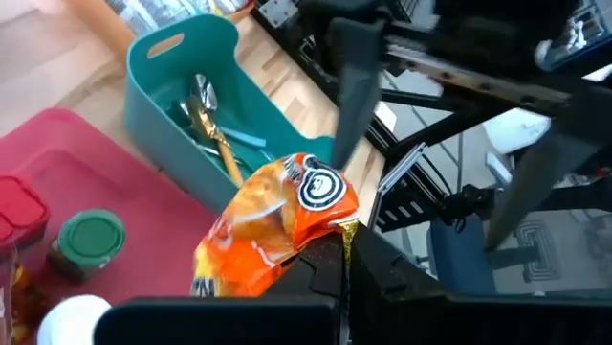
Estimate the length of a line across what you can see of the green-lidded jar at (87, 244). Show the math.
True size ≈ 4.4 cm
Endpoints: (65, 222), (106, 263)
Size in pixels = √((106 − 65)² + (263 − 222)²) = 58 px
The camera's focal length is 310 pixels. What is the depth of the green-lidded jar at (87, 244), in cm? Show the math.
Distance = focal length × true size / size in pixels = 310 × 4.4 / 58 = 23.5 cm
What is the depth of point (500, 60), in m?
0.15
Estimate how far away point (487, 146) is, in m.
4.20
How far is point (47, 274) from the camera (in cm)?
29.4
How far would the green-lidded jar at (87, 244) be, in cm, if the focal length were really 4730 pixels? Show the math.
Distance = focal length × true size / size in pixels = 4730 × 4.4 / 58 = 358.8 cm
